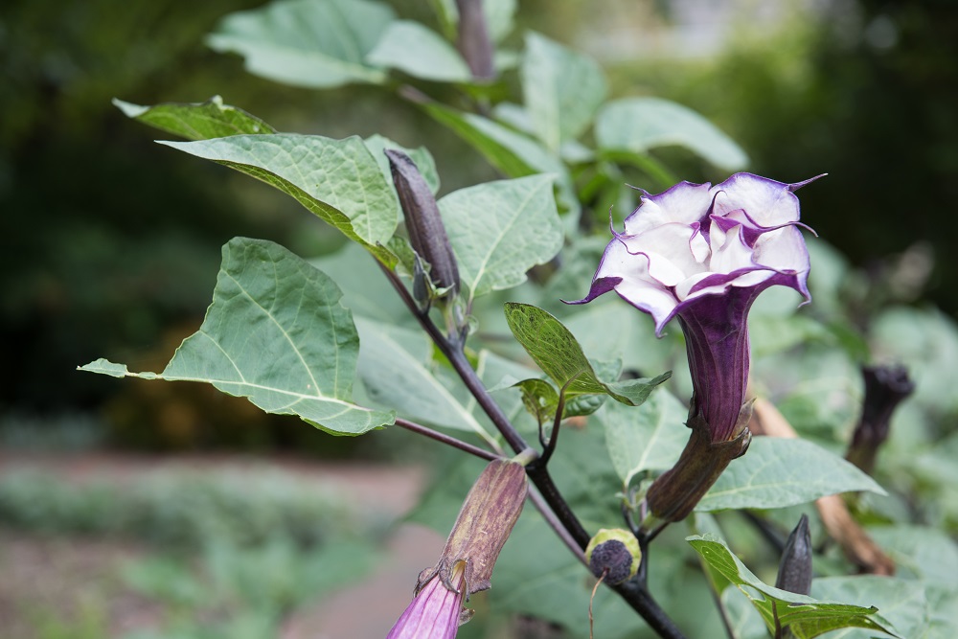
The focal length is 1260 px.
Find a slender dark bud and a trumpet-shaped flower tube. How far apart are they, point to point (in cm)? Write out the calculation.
Slender dark bud: pixel (424, 221), depth ≈ 61.7 cm
Trumpet-shaped flower tube: pixel (708, 300), depth ≈ 53.2 cm
Difference across the image ≈ 12.9 cm
Depth difference = 61.7 − 53.2 = 8.5 cm
Straight-line distance = √(difference across the image² + depth difference²) = √(12.9² + 8.5²) = 15.4 cm
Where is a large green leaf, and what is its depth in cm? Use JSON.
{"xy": [273, 341], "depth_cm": 59.4}
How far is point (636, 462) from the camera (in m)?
0.659
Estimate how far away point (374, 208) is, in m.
0.613
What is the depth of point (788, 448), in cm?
65.2
